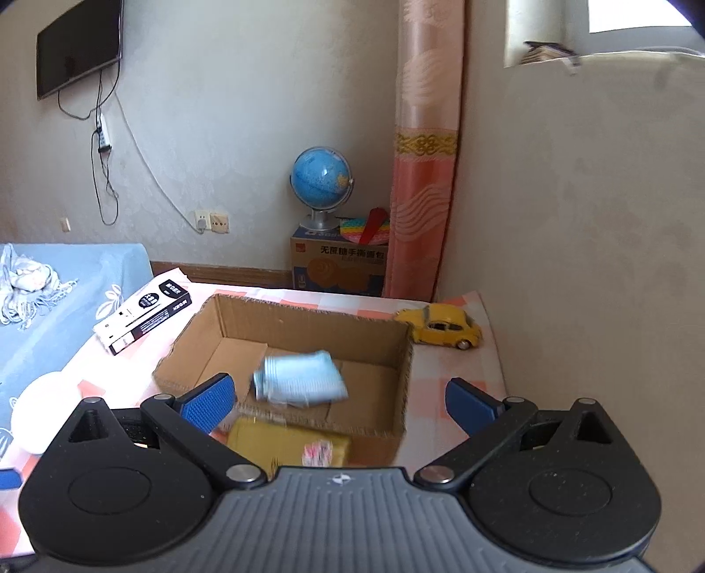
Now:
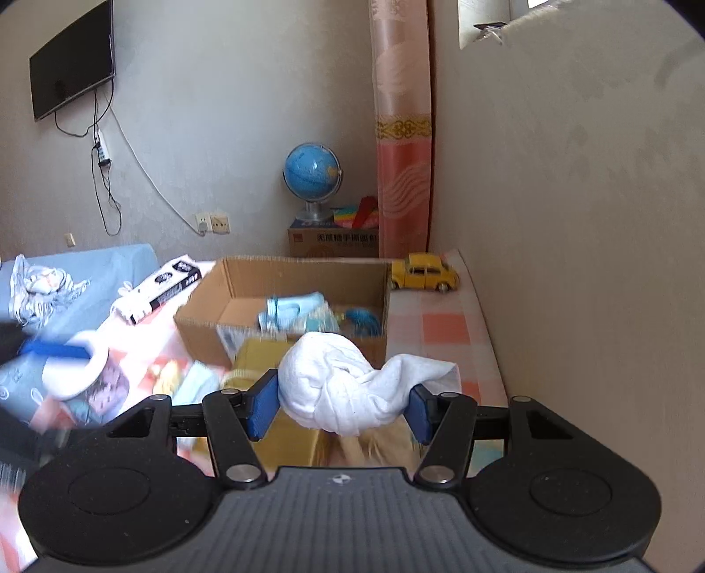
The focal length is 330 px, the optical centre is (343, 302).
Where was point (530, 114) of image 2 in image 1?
[608, 176]
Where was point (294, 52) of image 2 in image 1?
[312, 48]
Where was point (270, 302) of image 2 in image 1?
[268, 362]
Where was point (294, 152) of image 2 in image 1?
[303, 155]
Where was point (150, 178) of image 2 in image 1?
[150, 169]
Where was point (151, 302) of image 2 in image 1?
[133, 330]
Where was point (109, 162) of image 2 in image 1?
[109, 148]
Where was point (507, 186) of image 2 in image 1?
[559, 250]
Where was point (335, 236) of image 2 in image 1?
[340, 250]
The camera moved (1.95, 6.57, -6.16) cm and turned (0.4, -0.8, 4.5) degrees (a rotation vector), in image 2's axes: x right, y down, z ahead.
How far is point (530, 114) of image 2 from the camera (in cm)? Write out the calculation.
Same point in image 1: (608, 176)
Lens distortion: too large to triangulate
Depth by eye ≈ 23.2 cm
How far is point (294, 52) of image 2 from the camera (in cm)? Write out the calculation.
Same point in image 1: (312, 48)
Lens distortion: too large to triangulate
Depth by eye ≈ 95.6 cm
